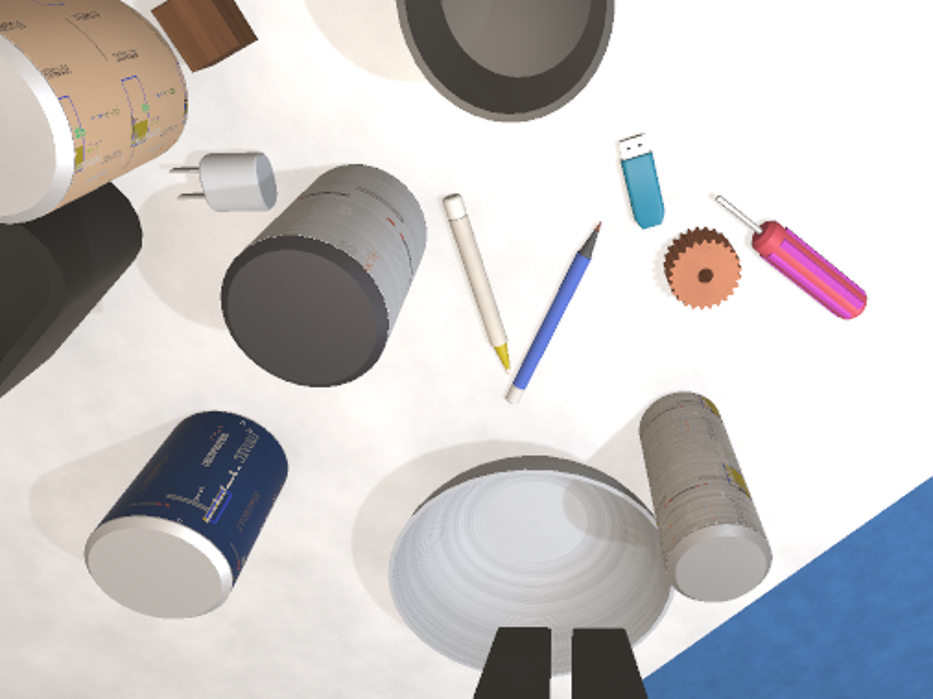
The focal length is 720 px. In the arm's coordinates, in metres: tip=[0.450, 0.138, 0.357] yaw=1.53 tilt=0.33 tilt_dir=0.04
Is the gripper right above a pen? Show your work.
Pen: pixel (476, 275)
Going straight down, the gripper lands at: (551, 183)
Gap right in the image ≈ -0.041 m
Gap up in the image ≈ -0.047 m
Image right, in the arm's axes = (cos(yaw), sin(yaw)) = (cos(1.53), sin(1.53)) = (0.041, 0.999)
Image up, in the arm's axes = (-sin(yaw), cos(yaw)) = (-0.999, 0.041)
Move = gap right · image right + gap up · image up = -0.041 · (0.041, 0.999) + (-0.047) · (-0.999, 0.041) = (0.045, -0.043) m
Target = tip + move = (0.450, 0.138) + (0.045, -0.043) = (0.495, 0.095) m
Length of the move = √(0.045² + (-0.043)²) = 0.062 m
Lined up (within 0.02 m)? 0.062 ≥ 0.02, so no
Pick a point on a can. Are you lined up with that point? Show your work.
Can: pixel (327, 277)
Going straight down, the gripper lands at: (551, 183)
Gap right in the image ≈ -0.087 m
Gap up in the image ≈ -0.006 m
Image right, in the arm's axes = (cos(yaw), sin(yaw)) = (cos(1.53), sin(1.53)) = (0.041, 0.999)
Image up, in the arm's axes = (-sin(yaw), cos(yaw)) = (-0.999, 0.041)
Move = gap right · image right + gap up · image up = -0.087 · (0.041, 0.999) + (-0.006) · (-0.999, 0.041) = (0.002, -0.087) m
Target = tip + move = (0.450, 0.138) + (0.002, -0.087) = (0.452, 0.051) m
Length of the move = √(0.002² + (-0.087)²) = 0.087 m
Lined up (within 0.02 m)? 0.087 ≥ 0.02, so no
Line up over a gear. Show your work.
Gear: pixel (707, 257)
Going straight down, the gripper lands at: (551, 183)
Gap right in the image ≈ 0.082 m
Gap up in the image ≈ -0.032 m
Image right, in the arm's axes = (cos(yaw), sin(yaw)) = (cos(1.53), sin(1.53)) = (0.041, 0.999)
Image up, in the arm's axes = (-sin(yaw), cos(yaw)) = (-0.999, 0.041)
Move = gap right · image right + gap up · image up = 0.082 · (0.041, 0.999) + (-0.032) · (-0.999, 0.041) = (0.035, 0.081) m
Target = tip + move = (0.450, 0.138) + (0.035, 0.081) = (0.485, 0.219) m
Length of the move = √(0.035² + 0.081²) = 0.088 m
Lined up before moving (within 0.02 m)? 0.088 ≥ 0.02, so no
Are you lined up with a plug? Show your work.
Plug: pixel (642, 181)
Going straight down, the gripper lands at: (551, 183)
Gap right in the image ≈ 0.047 m
Gap up in the image ≈ 0.004 m
Image right, in the arm's axes = (cos(yaw), sin(yaw)) = (cos(1.53), sin(1.53)) = (0.041, 0.999)
Image up, in the arm's axes = (-sin(yaw), cos(yaw)) = (-0.999, 0.041)
Move = gap right · image right + gap up · image up = 0.047 · (0.041, 0.999) + 0.004 · (-0.999, 0.041) = (-0.002, 0.047) m
Target = tip + move = (0.450, 0.138) + (-0.002, 0.047) = (0.448, 0.185) m
Length of the move = √((-0.002)² + 0.047²) = 0.047 m
Lined up (within 0.02 m)? 0.047 ≥ 0.02, so no
